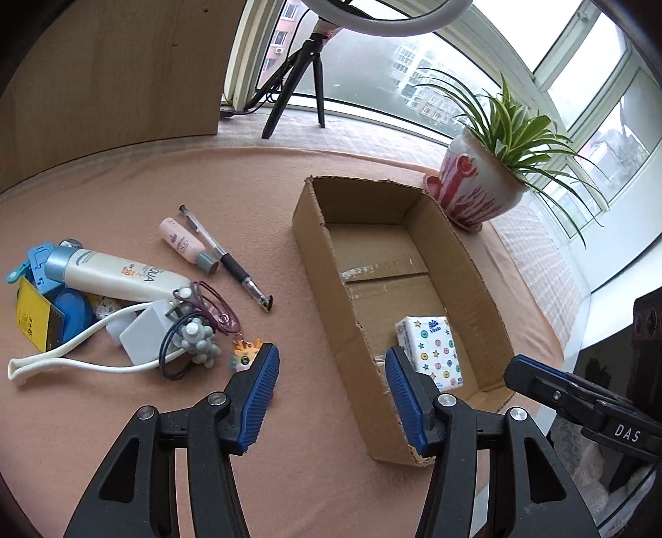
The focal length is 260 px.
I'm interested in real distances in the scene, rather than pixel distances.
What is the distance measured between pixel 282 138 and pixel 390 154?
0.770 ft

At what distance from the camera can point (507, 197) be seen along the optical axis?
319 mm

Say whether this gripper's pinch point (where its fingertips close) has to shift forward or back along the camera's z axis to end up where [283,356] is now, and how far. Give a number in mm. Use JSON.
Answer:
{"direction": "forward", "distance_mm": 69}

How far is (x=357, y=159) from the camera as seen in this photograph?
40.1cm

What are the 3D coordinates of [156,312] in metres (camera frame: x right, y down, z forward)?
(-0.114, 0.020, 0.136)

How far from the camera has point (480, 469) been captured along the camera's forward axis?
0.198m

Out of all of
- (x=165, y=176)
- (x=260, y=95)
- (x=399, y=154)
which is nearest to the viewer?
(x=165, y=176)

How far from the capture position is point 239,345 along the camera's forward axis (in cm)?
18.1

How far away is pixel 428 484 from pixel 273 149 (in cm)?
45.3

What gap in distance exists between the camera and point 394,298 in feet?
0.883

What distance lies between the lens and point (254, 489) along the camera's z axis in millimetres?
135

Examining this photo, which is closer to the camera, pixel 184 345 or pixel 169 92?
pixel 184 345

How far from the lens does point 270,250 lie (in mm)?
247

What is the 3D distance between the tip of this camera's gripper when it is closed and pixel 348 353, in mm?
62

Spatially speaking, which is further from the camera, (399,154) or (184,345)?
(399,154)

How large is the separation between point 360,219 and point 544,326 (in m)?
0.447

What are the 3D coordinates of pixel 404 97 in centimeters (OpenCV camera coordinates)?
(18.9, -49.1, 52.6)

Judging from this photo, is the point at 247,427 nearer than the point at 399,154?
Yes

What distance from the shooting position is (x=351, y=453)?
17.5 centimetres

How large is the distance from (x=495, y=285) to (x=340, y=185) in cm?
31.6

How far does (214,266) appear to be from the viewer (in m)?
0.205

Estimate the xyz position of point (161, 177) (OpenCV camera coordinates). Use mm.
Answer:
(-207, -127, 239)

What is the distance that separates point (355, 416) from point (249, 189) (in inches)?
10.51

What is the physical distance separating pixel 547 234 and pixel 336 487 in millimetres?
1175

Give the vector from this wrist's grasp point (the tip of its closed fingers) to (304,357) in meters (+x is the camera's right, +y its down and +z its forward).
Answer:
(-0.023, 0.028, 0.075)

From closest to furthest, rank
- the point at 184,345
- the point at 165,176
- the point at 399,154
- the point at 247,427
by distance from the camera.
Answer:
the point at 247,427
the point at 184,345
the point at 165,176
the point at 399,154

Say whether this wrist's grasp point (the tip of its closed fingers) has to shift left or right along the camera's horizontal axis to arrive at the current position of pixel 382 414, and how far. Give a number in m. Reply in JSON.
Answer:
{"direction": "right", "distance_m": 0.035}
